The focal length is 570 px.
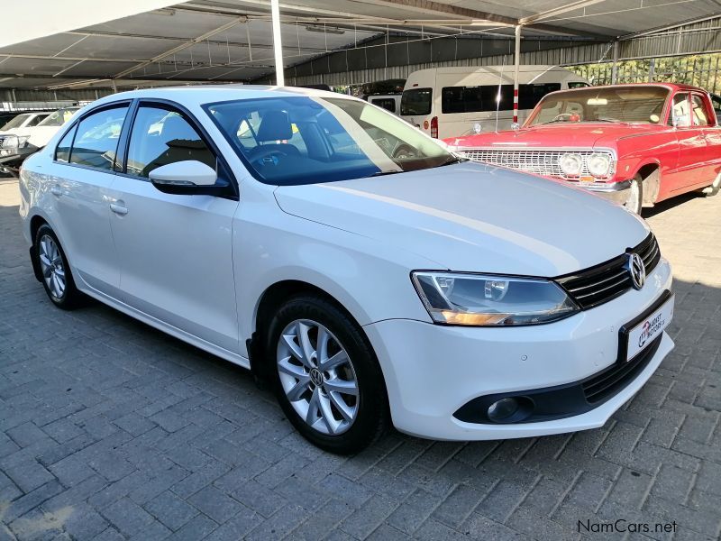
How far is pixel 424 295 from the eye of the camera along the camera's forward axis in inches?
81.1

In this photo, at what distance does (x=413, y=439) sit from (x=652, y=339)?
1158mm

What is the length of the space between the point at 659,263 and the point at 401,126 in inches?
69.8

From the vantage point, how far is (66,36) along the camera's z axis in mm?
15023

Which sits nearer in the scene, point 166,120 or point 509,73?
point 166,120

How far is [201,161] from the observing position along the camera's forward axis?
2.89 m

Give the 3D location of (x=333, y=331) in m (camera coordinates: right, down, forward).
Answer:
(-0.11, 0.25, 2.32)

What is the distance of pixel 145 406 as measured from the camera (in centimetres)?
307

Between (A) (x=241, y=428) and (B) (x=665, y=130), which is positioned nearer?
(A) (x=241, y=428)

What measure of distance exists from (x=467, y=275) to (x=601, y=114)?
5969 mm

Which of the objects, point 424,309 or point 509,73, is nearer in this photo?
point 424,309

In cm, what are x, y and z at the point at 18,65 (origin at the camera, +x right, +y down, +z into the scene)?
(-1169, -701, 1942)

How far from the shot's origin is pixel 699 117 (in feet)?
24.4

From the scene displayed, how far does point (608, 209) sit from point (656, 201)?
4.34m

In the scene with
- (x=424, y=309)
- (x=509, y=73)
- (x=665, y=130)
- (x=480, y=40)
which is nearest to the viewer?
(x=424, y=309)

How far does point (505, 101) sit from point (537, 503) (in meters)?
16.8

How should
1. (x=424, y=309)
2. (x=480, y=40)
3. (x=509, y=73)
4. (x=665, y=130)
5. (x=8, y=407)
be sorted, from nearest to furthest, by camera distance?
(x=424, y=309), (x=8, y=407), (x=665, y=130), (x=509, y=73), (x=480, y=40)

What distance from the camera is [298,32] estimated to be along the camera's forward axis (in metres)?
19.1

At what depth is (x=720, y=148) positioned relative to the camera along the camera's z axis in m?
7.87

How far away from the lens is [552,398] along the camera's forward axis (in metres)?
2.08

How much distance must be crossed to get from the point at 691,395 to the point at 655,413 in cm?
30

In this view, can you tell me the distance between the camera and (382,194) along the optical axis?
2.54 metres

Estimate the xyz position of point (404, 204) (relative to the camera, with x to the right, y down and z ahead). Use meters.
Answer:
(0.19, -0.28, 2.42)
